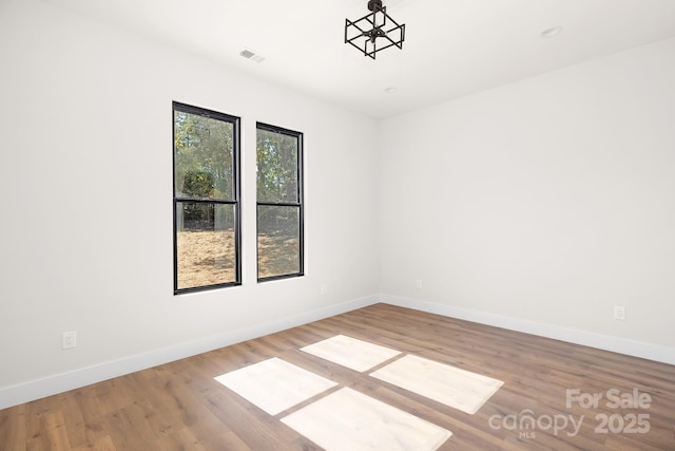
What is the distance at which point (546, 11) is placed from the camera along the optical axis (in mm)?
2568

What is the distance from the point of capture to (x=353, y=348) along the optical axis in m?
3.37

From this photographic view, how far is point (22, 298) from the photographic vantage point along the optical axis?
93.0 inches

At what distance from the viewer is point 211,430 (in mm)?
2027

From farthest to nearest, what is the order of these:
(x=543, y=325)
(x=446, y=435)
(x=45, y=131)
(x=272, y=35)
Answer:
(x=543, y=325), (x=272, y=35), (x=45, y=131), (x=446, y=435)

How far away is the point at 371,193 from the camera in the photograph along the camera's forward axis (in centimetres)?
524

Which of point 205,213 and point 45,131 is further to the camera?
point 205,213

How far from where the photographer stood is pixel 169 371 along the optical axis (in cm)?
285

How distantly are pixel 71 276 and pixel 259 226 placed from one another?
179 cm

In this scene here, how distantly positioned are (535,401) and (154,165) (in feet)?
11.8

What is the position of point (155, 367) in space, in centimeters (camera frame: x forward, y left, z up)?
(293, 162, -126)

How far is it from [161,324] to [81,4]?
2.65 metres

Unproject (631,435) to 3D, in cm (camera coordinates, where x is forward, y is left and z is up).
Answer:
(195, -174, -125)

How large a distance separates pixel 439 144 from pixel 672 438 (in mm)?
3624

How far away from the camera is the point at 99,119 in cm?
269

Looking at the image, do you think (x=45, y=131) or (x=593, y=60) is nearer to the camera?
(x=45, y=131)

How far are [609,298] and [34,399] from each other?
5.01m

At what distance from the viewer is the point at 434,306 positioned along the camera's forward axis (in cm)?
465

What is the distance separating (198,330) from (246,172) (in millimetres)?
1693

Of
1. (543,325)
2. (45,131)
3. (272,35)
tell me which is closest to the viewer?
(45,131)

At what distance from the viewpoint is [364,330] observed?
3.94 meters

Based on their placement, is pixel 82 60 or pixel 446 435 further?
pixel 82 60

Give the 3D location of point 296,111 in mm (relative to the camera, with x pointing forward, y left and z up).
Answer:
(4141, 511, 1434)
